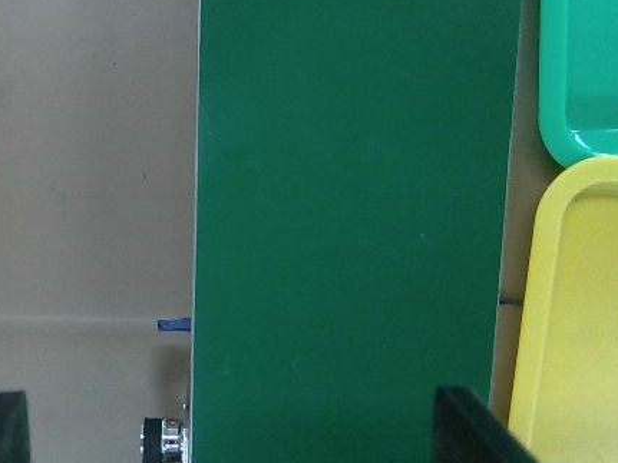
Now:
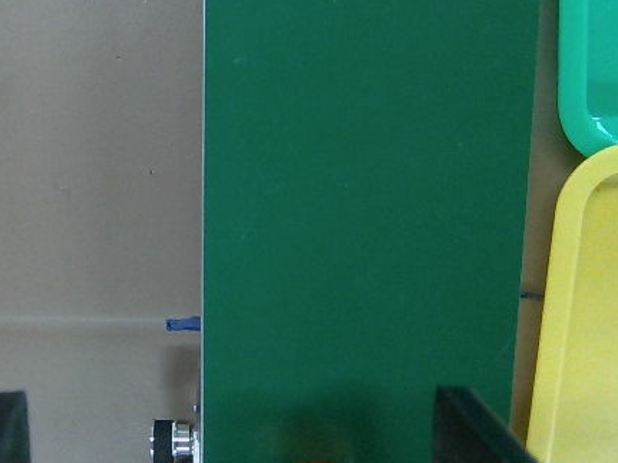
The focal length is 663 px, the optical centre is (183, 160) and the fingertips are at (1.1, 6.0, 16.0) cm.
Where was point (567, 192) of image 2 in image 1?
[545, 203]
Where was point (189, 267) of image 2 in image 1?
[181, 269]
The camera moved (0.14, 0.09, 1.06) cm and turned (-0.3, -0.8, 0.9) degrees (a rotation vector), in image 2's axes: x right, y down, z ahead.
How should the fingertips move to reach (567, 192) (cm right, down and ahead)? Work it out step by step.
Match in image 1: (545, 203)
Lens distortion: small
Corrected for the turn = (545, 203) rotated by (0.3, 0.8, -0.9) degrees = (558, 194)
Parallax in x = 558 - 567 = -9 px, too small to triangulate
Depth ≈ 34.1 cm
Right of the camera = (x - centre x) · depth / focal length = (567 - 183) · 34.1 / 663 = 19.8 cm
Down from the camera = (y - centre y) · depth / focal length = (192 - 160) · 34.1 / 663 = 1.6 cm
From the fingertips = (right, down, depth) - fingertips = (19.8, 1.6, 34.1) - (1.1, 6.0, 16.0) = (18.7, -4.4, 18.1) cm
If I closed now, would that point be between the fingertips? no
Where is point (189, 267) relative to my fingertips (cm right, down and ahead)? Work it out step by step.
Match in image 1: (181, 269)
Lens distortion: small
Corrected for the turn = (181, 269) rotated by (0.3, 0.8, -0.9) degrees = (192, 265)
Parallax in x = 192 - 189 = 3 px, too small to triangulate
Depth ≈ 38.7 cm
Right of the camera = (x - centre x) · depth / focal length = (189 - 183) · 38.7 / 663 = 0.4 cm
Down from the camera = (y - centre y) · depth / focal length = (267 - 160) · 38.7 / 663 = 6.2 cm
From the fingertips = (right, down, depth) - fingertips = (0.4, 6.2, 38.7) - (1.1, 6.0, 16.0) = (-0.7, 0.2, 22.7) cm
If I closed now, would that point be between the fingertips? no
